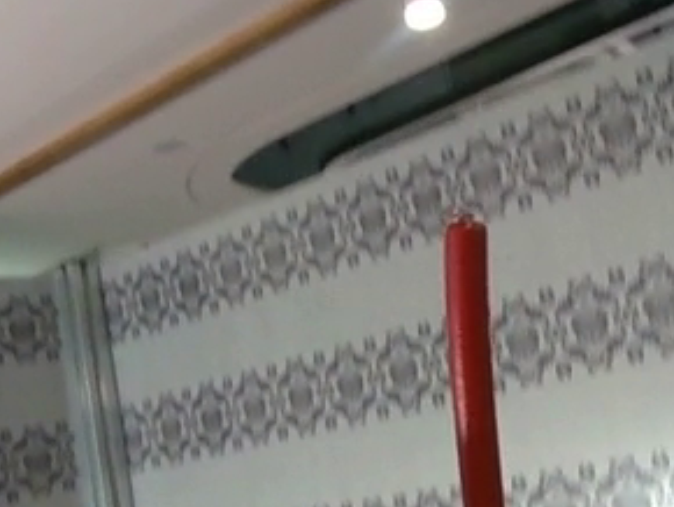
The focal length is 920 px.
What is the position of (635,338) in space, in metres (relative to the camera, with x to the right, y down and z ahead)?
(0.215, 0.061, 0.639)

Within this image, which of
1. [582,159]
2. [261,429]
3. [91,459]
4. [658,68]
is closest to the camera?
[658,68]

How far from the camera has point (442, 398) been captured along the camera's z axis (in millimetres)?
748

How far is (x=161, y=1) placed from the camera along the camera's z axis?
2.555m

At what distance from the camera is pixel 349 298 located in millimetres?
813

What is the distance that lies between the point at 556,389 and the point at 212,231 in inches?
15.58

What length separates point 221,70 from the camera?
307.4 cm

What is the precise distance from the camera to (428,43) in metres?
3.255

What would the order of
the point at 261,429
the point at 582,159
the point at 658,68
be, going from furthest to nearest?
the point at 261,429 → the point at 582,159 → the point at 658,68

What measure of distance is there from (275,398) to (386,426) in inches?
5.13

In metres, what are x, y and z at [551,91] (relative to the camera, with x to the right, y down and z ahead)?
(0.164, -0.124, 0.682)

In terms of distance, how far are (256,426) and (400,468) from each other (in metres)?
0.169

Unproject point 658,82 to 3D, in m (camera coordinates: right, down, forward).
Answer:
(0.229, -0.122, 0.625)

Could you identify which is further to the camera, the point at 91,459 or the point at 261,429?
the point at 91,459

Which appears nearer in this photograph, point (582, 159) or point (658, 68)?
point (658, 68)

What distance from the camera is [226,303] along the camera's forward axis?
91.2 cm

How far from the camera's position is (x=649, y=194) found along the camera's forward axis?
0.631 m

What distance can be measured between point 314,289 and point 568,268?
254 mm

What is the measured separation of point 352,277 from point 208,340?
0.192m

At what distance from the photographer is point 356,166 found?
808 mm

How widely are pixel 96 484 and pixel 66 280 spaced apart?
21.5cm

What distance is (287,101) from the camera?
11.598 feet

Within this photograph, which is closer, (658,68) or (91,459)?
(658,68)
